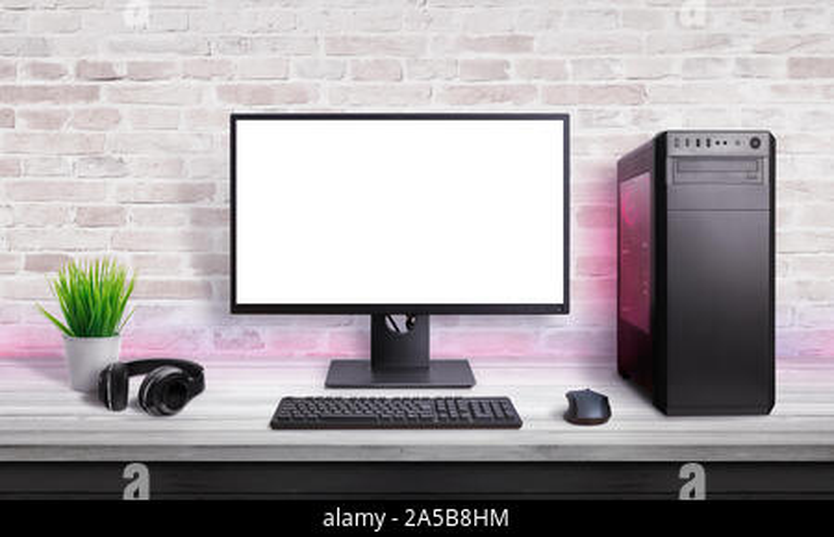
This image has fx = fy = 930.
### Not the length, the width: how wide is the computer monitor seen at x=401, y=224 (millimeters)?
527 mm

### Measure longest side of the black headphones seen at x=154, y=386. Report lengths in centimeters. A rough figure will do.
18 cm

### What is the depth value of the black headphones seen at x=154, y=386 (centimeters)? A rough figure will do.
156 cm

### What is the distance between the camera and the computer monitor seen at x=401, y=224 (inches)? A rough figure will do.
72 in

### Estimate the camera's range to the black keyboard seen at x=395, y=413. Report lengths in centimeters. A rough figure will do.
152 cm

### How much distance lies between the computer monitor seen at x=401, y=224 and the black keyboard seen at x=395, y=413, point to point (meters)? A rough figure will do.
0.45 m

